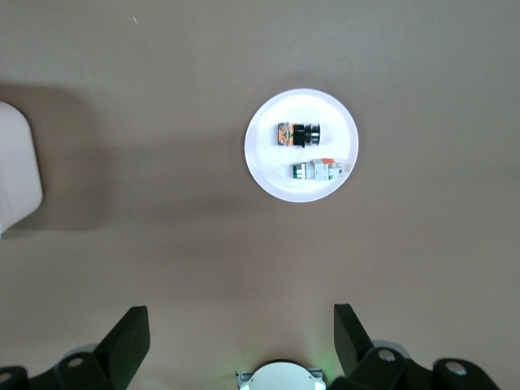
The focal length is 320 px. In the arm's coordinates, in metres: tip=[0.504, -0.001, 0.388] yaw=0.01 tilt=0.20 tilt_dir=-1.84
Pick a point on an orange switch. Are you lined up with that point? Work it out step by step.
Orange switch: pixel (298, 135)
Going straight down, the gripper lands at: (265, 162)
Offset right in the picture ≈ 0.053 m
Offset up in the picture ≈ 0.048 m
Picture right, in the arm's axes = (cos(yaw), sin(yaw)) = (cos(0.01), sin(0.01)) = (1.000, 0.010)
Picture up, in the arm's axes = (-sin(yaw), cos(yaw)) = (-0.010, 1.000)
Move = offset right × picture right + offset up × picture up = 0.053 × (1.000, 0.010) + 0.048 × (-0.010, 1.000) = (0.053, 0.049) m
Target = tip + move = (0.504, -0.001) + (0.053, 0.049) = (0.557, 0.048) m
Length of the move = √(0.053² + 0.049²) = 0.072 m
Lined up (within 0.02 m)? 0.072 ≥ 0.02, so no
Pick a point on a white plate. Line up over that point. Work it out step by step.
White plate: pixel (268, 175)
Going straight down, the gripper lands at: (265, 162)
Offset right in the picture ≈ 0.006 m
Offset up in the picture ≈ -0.022 m
Picture right, in the arm's axes = (cos(yaw), sin(yaw)) = (cos(0.01), sin(0.01)) = (1.000, 0.010)
Picture up, in the arm's axes = (-sin(yaw), cos(yaw)) = (-0.010, 1.000)
Move = offset right × picture right + offset up × picture up = 0.006 × (1.000, 0.010) + (-0.022) × (-0.010, 1.000) = (0.006, -0.022) m
Target = tip + move = (0.504, -0.001) + (0.006, -0.022) = (0.510, -0.023) m
Length of the move = √(0.006² + (-0.022)²) = 0.023 m
Lined up before moving (within 0.02 m)? 0.023 ≥ 0.02, so no
